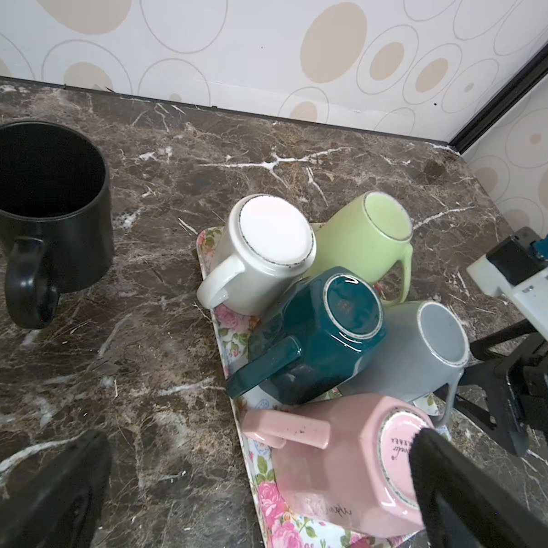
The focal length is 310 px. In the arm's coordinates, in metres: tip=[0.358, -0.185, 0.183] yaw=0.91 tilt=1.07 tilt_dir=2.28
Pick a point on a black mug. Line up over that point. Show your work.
Black mug: pixel (35, 170)
Going straight down, the gripper lands at: (177, 473)
Error right in the image ≈ -0.141 m
Error up in the image ≈ 0.183 m
Image right, in the arm's axes = (cos(yaw), sin(yaw)) = (cos(0.91), sin(0.91)) = (0.614, 0.790)
Image up, in the arm's axes = (-sin(yaw), cos(yaw)) = (-0.790, 0.614)
Move = error right × image right + error up × image up = -0.141 × (0.614, 0.790) + 0.183 × (-0.790, 0.614) = (-0.231, 0.001) m
New position = tip + move = (0.358, -0.185) + (-0.231, 0.001) = (0.127, -0.184) m
Length of the move = √((-0.231)² + 0.001²) = 0.231 m
Lined up before moving (within 0.02 m)? 0.231 ≥ 0.02, so no
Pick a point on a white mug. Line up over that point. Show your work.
White mug: pixel (418, 360)
Going straight down, the gripper lands at: (177, 473)
Error right in the image ≈ 0.163 m
Error up in the image ≈ 0.067 m
Image right, in the arm's axes = (cos(yaw), sin(yaw)) = (cos(0.91), sin(0.91)) = (0.614, 0.790)
Image up, in the arm's axes = (-sin(yaw), cos(yaw)) = (-0.790, 0.614)
Move = error right × image right + error up × image up = 0.163 × (0.614, 0.790) + 0.067 × (-0.790, 0.614) = (0.047, 0.170) m
New position = tip + move = (0.358, -0.185) + (0.047, 0.170) = (0.405, -0.015) m
Length of the move = √(0.047² + 0.170²) = 0.176 m
Lined up before moving (within 0.02 m)? 0.176 ≥ 0.02, so no
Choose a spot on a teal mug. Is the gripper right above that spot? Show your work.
Teal mug: pixel (321, 328)
Going straight down, the gripper lands at: (177, 473)
Error right in the image ≈ 0.067 m
Error up in the image ≈ 0.072 m
Image right, in the arm's axes = (cos(yaw), sin(yaw)) = (cos(0.91), sin(0.91)) = (0.614, 0.790)
Image up, in the arm's axes = (-sin(yaw), cos(yaw)) = (-0.790, 0.614)
Move = error right × image right + error up × image up = 0.067 × (0.614, 0.790) + 0.072 × (-0.790, 0.614) = (-0.016, 0.097) m
New position = tip + move = (0.358, -0.185) + (-0.016, 0.097) = (0.342, -0.088) m
Length of the move = √((-0.016)² + 0.097²) = 0.098 m
Lined up (within 0.02 m)? 0.098 ≥ 0.02, so no
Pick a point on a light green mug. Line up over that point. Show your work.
Light green mug: pixel (364, 240)
Going straight down, the gripper lands at: (177, 473)
Error right in the image ≈ 0.133 m
Error up in the image ≈ 0.168 m
Image right, in the arm's axes = (cos(yaw), sin(yaw)) = (cos(0.91), sin(0.91)) = (0.614, 0.790)
Image up, in the arm's axes = (-sin(yaw), cos(yaw)) = (-0.790, 0.614)
Move = error right × image right + error up × image up = 0.133 × (0.614, 0.790) + 0.168 × (-0.790, 0.614) = (-0.051, 0.208) m
New position = tip + move = (0.358, -0.185) + (-0.051, 0.208) = (0.307, 0.023) m
Length of the move = √((-0.051)² + 0.208²) = 0.214 m
Lined up before moving (within 0.02 m)? 0.214 ≥ 0.02, so no
